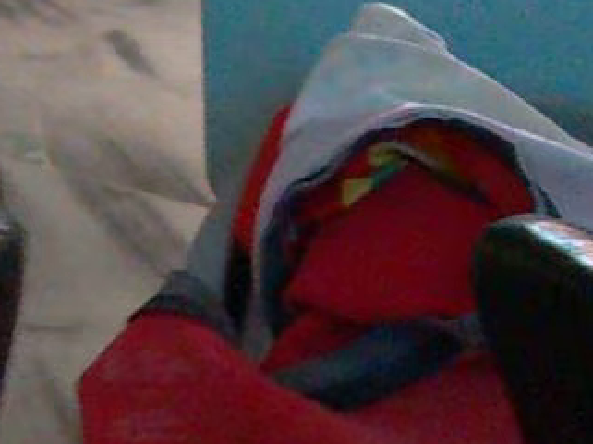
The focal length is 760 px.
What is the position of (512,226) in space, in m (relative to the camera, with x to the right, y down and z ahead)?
(0.028, 0.001, 0.102)

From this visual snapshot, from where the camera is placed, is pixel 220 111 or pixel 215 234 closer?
pixel 215 234

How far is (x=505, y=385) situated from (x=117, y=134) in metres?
1.128

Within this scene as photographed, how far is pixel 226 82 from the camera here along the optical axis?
0.415 metres

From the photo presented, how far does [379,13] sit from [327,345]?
13.8 centimetres

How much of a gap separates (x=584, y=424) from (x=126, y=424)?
0.150 metres

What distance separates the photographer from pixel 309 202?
0.247m

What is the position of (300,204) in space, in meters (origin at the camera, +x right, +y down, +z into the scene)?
(0.001, -0.006, 0.247)

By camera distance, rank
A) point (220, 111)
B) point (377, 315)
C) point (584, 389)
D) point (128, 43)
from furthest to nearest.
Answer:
point (128, 43)
point (220, 111)
point (377, 315)
point (584, 389)

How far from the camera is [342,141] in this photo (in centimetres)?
24.0

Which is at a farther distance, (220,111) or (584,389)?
(220,111)

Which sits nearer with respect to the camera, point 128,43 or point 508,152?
point 508,152

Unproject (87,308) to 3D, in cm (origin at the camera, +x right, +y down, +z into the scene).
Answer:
(-27.2, 11.2, 94.2)

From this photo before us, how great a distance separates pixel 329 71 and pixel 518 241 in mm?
187

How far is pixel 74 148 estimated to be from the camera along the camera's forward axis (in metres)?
1.130

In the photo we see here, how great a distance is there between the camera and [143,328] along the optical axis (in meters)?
0.218

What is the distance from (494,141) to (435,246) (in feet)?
0.122

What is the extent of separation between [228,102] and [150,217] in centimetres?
67.1

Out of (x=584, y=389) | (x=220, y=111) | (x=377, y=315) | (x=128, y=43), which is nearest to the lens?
(x=584, y=389)

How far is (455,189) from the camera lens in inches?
9.56

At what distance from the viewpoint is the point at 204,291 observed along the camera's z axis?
238 mm

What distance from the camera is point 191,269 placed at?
26.2cm

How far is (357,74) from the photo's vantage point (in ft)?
0.880
